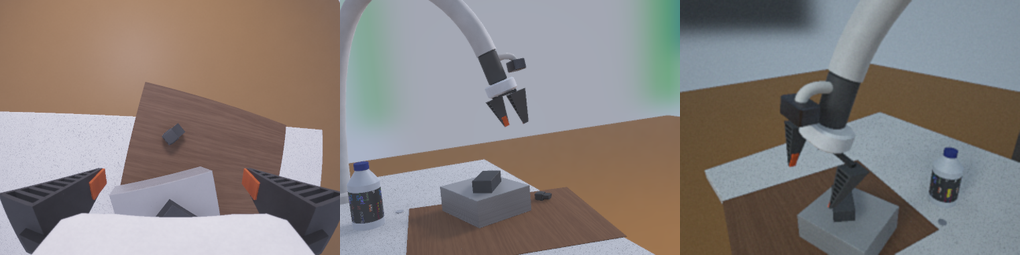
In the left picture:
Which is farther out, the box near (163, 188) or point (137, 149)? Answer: Point (137, 149)
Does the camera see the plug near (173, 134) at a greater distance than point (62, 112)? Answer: No
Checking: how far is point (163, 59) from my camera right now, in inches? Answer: 42.8 in
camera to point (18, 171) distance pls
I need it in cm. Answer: 24.0 cm
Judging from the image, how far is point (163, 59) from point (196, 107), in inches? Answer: 35.1 in
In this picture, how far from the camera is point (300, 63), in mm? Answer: 1310 mm
